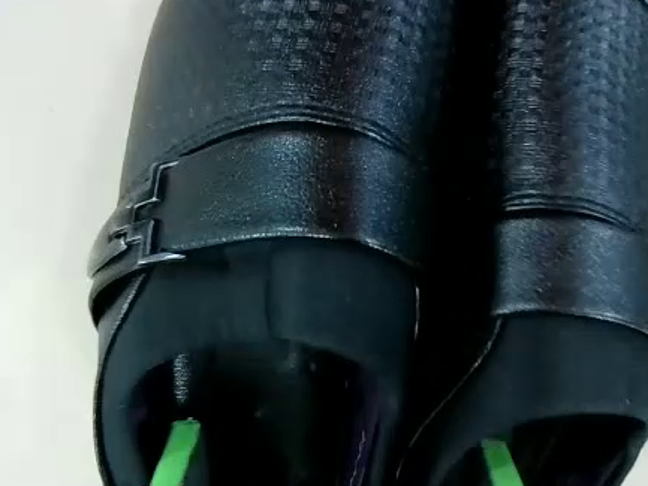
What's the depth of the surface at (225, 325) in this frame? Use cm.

9.4 cm

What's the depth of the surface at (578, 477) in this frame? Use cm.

11.7 cm

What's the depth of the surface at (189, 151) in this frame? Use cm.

10.4 cm

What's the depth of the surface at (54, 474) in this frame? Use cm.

20.3 cm

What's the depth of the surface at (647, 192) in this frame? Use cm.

10.8 cm

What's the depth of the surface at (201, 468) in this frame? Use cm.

11.5 cm

